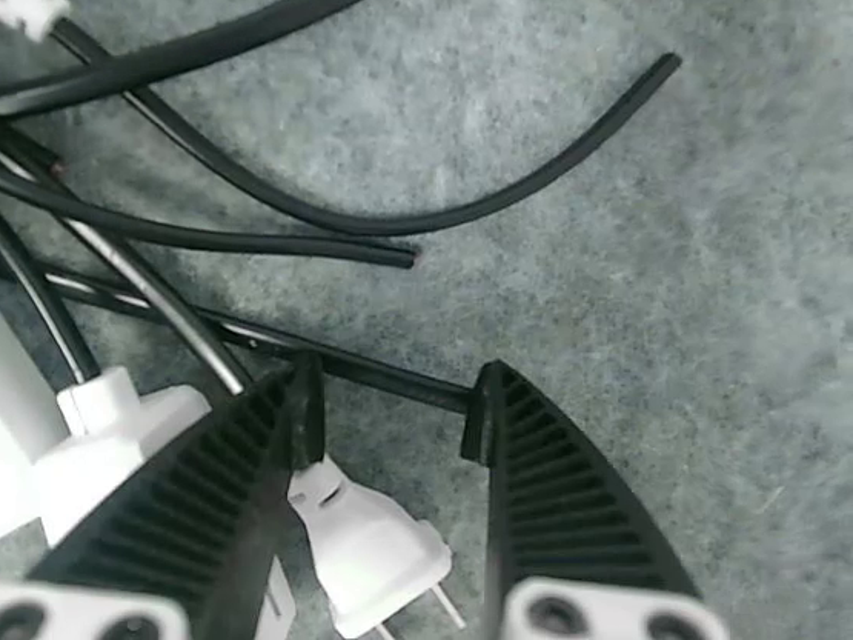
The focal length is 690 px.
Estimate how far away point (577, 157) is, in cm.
13.1
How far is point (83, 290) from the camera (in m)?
0.122
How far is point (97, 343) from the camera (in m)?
0.127
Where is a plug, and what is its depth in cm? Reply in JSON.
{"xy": [380, 559], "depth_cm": 11.9}
